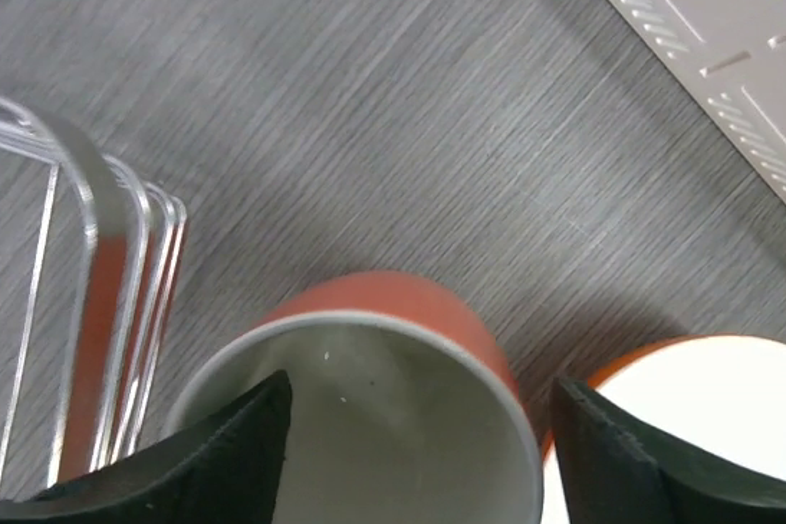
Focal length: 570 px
Prompt: Where's the cup at (x=752, y=401) relative to the claw, left or right?
(1) left (2) right
Response: 2

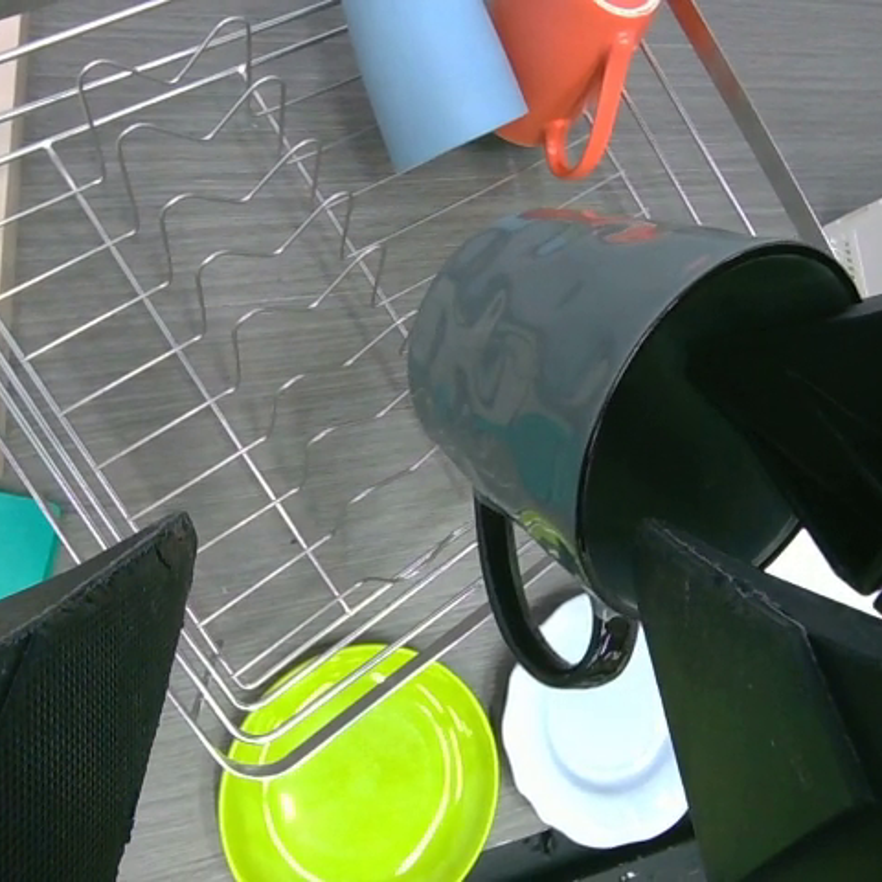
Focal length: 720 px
Prompt: Where's the dish rack at (x=192, y=221) relative to the claw, left or right?
(1) right (2) left
Response: 2

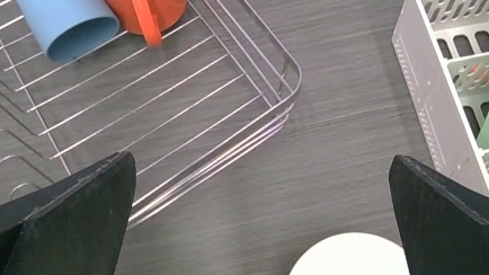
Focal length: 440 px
Prompt: Where's the dish rack at (x=20, y=120) relative to the claw, left or right?
(1) left (2) right
Response: 1

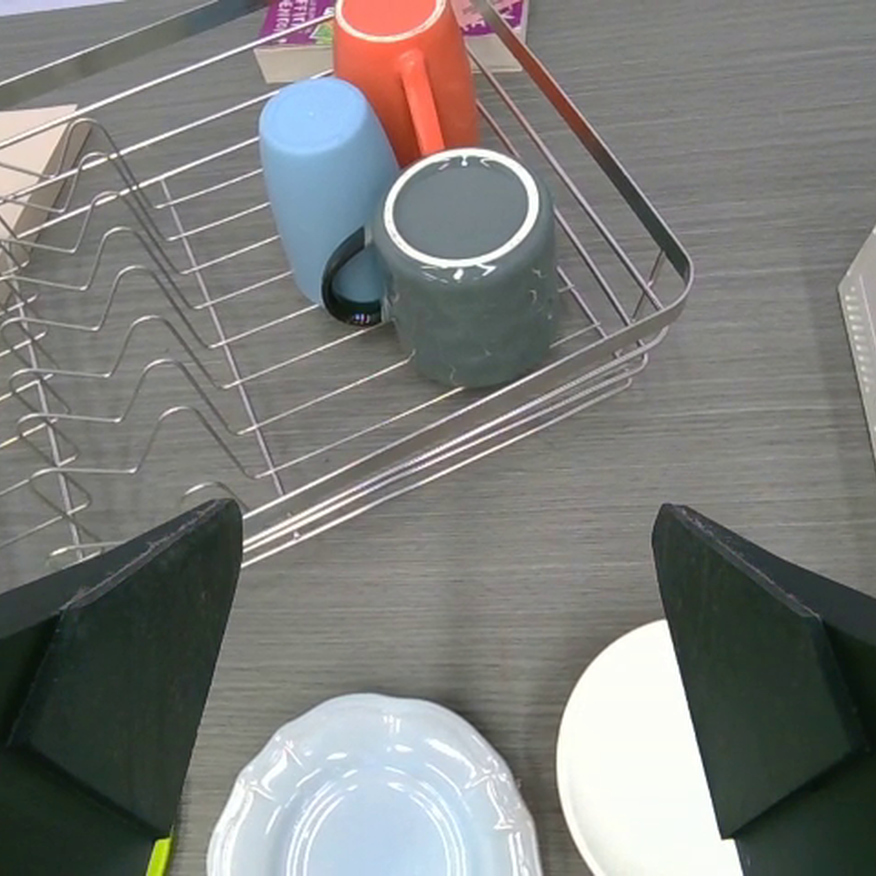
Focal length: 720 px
Prompt: Where's the rack at (x=148, y=327) relative to the claw, left or right?
(1) left (2) right
Response: 1

